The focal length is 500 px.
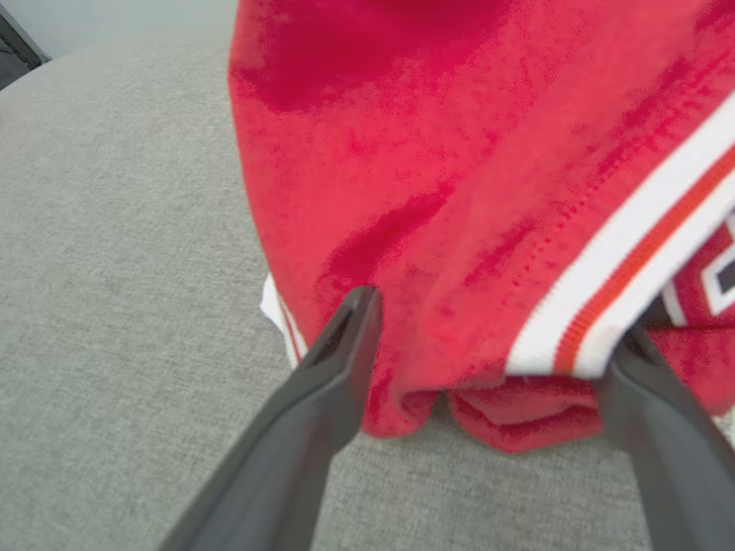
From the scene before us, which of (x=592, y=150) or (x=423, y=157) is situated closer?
(x=592, y=150)

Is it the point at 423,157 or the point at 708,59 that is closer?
the point at 708,59

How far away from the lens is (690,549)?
5.5 cm

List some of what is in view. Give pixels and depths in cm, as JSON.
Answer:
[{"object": "garment", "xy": [473, 101], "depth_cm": 11.5}]

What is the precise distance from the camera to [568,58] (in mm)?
97

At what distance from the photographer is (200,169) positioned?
0.258 metres

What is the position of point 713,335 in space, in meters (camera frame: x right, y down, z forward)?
(0.062, 0.011, 0.081)

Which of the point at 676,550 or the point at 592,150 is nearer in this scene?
the point at 676,550

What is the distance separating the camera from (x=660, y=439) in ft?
0.215

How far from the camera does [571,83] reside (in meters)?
0.089

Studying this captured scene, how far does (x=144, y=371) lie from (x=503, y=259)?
0.146 metres

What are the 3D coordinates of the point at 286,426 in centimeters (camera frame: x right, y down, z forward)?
(-1.1, 2.2, 7.7)

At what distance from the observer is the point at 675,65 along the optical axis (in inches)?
3.07

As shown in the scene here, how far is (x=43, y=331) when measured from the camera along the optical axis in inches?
8.94

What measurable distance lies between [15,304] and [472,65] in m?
0.231

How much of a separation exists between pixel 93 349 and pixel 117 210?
0.083 meters

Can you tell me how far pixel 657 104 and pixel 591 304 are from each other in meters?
0.038

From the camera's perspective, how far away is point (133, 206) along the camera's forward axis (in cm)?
25.9
